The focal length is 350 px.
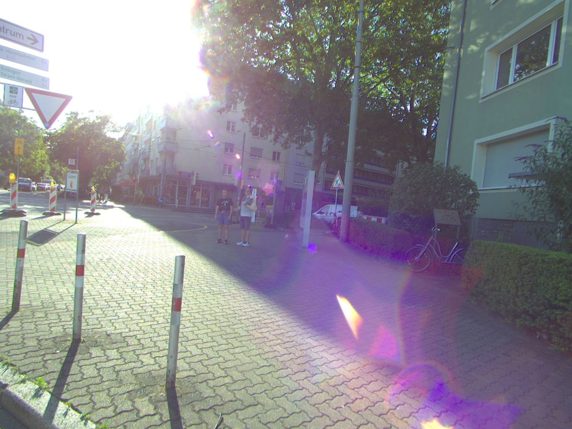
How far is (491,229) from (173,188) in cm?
4260

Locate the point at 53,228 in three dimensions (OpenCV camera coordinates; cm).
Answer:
(-714, 41, 1057)

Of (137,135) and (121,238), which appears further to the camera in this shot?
(137,135)

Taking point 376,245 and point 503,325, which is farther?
point 376,245

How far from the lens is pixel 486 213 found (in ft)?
36.3

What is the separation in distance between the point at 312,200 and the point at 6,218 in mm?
11379

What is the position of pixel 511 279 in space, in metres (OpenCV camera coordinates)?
(3.04, 0.85, 4.86)

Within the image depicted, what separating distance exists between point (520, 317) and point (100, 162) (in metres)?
43.6

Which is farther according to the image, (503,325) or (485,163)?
(485,163)

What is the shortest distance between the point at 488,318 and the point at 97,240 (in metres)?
8.84

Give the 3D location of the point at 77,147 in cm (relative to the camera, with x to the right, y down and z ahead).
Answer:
(-2703, -839, 4511)

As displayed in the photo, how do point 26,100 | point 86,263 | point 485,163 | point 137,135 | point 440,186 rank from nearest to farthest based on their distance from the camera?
1. point 86,263
2. point 26,100
3. point 440,186
4. point 485,163
5. point 137,135

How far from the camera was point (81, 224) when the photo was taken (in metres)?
12.3

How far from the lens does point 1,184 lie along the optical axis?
179 feet

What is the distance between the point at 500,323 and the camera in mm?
5111

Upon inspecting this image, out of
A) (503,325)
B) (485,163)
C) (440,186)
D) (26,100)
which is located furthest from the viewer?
(485,163)

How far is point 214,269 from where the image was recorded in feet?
23.0

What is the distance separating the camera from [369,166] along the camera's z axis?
62677 mm

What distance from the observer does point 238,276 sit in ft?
21.6

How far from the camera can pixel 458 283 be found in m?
7.75

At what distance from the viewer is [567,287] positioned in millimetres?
3948

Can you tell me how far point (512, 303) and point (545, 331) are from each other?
58cm

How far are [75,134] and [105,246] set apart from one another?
40.3 metres
